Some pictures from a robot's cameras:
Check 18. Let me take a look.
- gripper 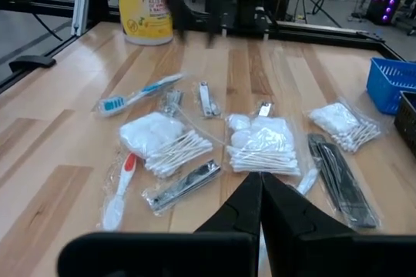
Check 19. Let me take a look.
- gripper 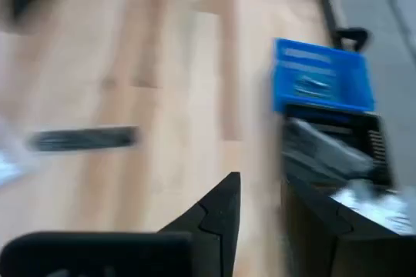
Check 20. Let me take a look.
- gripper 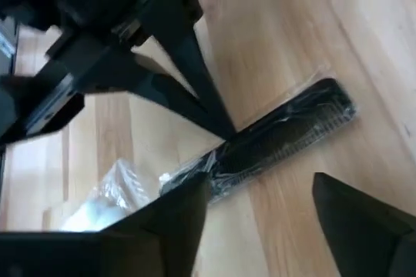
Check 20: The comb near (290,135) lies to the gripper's right.
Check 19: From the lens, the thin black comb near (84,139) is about 33 cm away.
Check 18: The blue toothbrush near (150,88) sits 33 cm from the gripper's fingertips.
